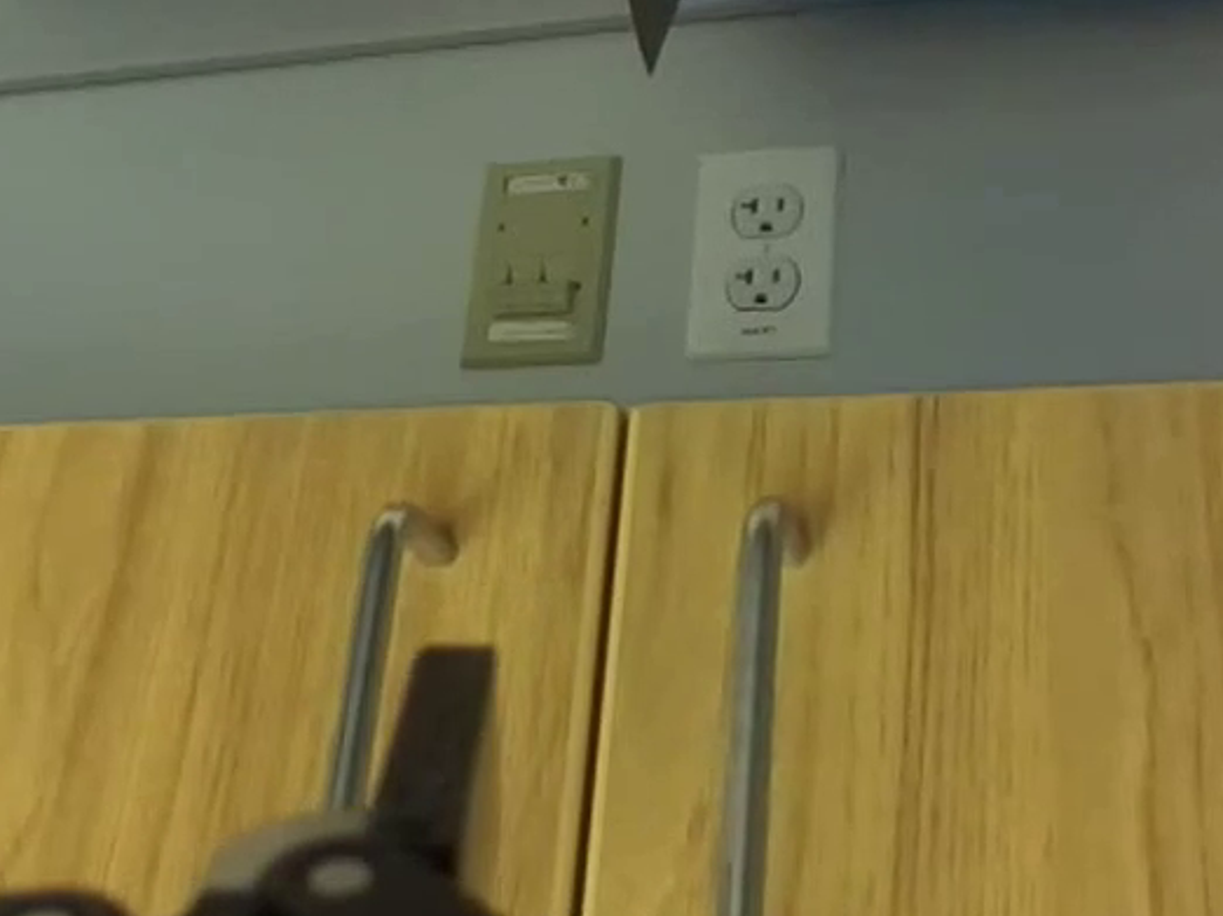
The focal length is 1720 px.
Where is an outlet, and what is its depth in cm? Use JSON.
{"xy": [760, 190], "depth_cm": 81.0}
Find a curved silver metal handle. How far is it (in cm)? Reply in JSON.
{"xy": [406, 530], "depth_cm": 35.5}
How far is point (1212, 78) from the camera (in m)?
0.767
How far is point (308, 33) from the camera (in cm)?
93.0
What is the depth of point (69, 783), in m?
0.377
